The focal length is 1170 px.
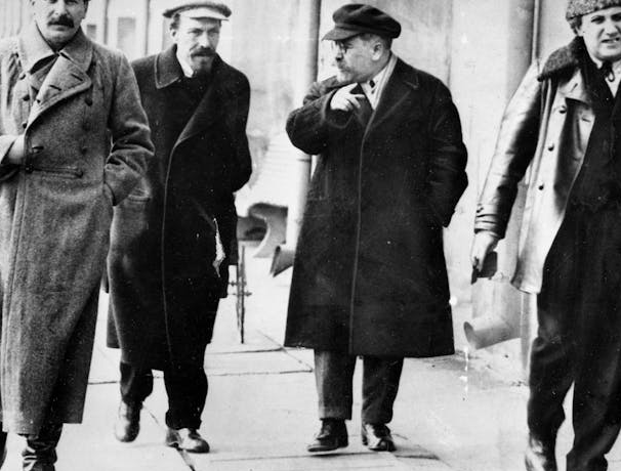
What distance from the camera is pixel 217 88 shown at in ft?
16.0

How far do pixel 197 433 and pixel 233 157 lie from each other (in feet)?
3.84

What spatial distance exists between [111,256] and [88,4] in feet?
3.39

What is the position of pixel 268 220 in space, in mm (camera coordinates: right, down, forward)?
(-201, -72, 5656)

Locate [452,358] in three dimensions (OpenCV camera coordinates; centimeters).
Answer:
(68, 59, 555)

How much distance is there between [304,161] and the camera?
5215 mm

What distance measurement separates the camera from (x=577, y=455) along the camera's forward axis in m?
4.63

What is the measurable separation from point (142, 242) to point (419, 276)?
1.17 meters

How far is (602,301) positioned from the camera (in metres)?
4.60

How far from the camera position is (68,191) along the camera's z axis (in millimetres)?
4247

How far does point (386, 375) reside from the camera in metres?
4.98

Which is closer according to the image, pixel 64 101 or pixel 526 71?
pixel 64 101

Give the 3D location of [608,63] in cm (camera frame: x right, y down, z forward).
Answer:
(118, -68, 460)

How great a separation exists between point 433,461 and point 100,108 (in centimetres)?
199

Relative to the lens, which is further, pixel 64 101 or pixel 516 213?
pixel 516 213

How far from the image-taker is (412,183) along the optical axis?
4903 millimetres

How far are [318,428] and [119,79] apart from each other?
1715 mm

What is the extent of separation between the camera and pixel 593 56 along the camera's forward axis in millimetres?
4601

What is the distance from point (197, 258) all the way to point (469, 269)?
1.37 meters

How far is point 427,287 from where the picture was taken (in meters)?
4.96
